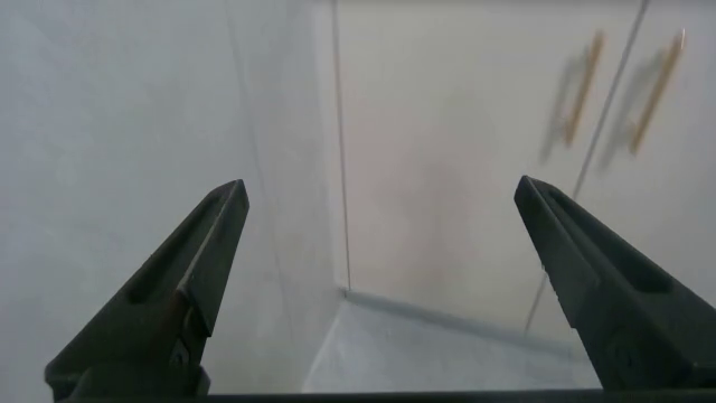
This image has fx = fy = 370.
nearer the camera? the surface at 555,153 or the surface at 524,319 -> The surface at 555,153.
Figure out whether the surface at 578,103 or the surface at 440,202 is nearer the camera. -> The surface at 578,103.
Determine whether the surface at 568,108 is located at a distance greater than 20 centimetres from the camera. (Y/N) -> Y.
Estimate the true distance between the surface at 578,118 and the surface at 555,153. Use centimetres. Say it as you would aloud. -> Five centimetres.
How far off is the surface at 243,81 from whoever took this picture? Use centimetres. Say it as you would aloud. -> Forty-two centimetres.
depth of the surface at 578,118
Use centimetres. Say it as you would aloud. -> Forty-seven centimetres.
